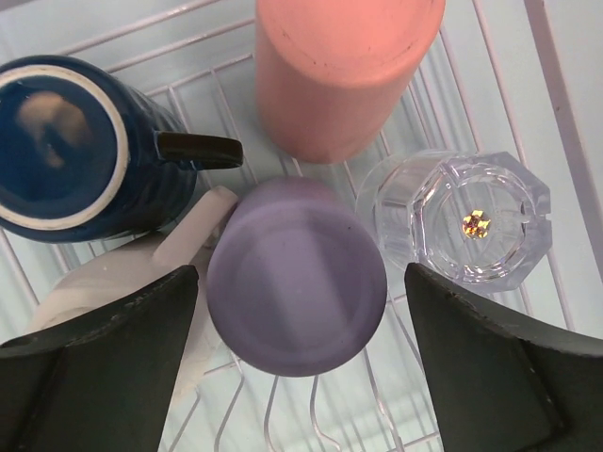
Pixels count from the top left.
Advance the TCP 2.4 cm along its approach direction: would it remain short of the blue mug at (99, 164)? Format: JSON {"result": true}
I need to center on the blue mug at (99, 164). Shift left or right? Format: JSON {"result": "left"}
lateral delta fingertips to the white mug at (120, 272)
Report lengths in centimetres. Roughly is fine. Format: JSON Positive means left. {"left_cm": 7}
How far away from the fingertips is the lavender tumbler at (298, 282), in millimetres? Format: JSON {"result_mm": 28}
